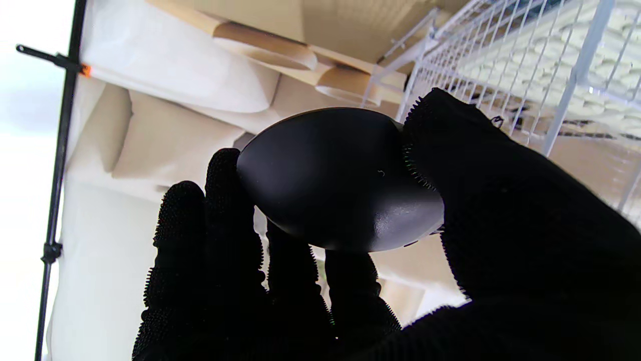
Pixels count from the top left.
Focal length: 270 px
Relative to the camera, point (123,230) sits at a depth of 64 centimetres.
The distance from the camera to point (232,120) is 59 centimetres.
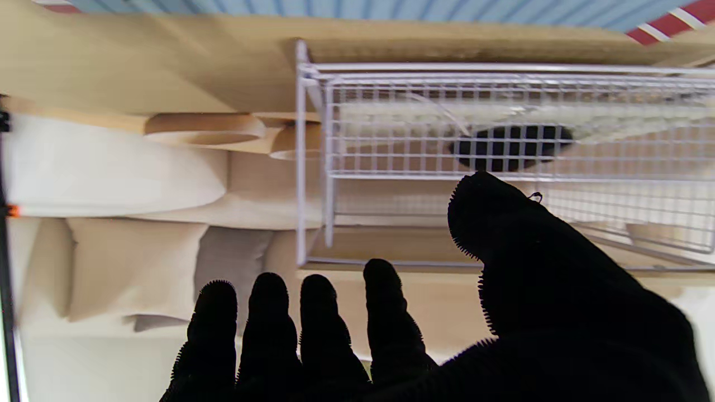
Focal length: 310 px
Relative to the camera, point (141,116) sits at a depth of 53 centimetres.
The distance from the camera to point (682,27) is 19 centimetres.
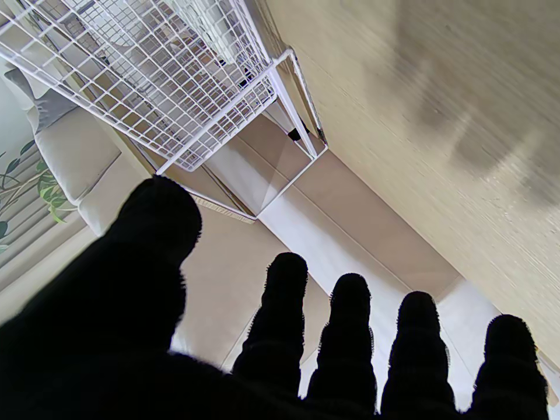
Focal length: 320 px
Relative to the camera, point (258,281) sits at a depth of 54 centimetres.
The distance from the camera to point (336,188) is 51 centimetres.
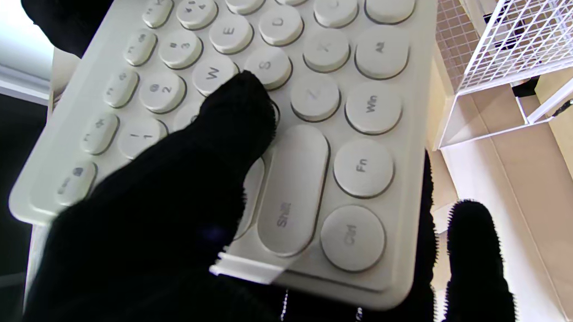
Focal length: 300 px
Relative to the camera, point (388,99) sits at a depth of 11 centimetres.
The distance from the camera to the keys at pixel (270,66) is 12 centimetres.
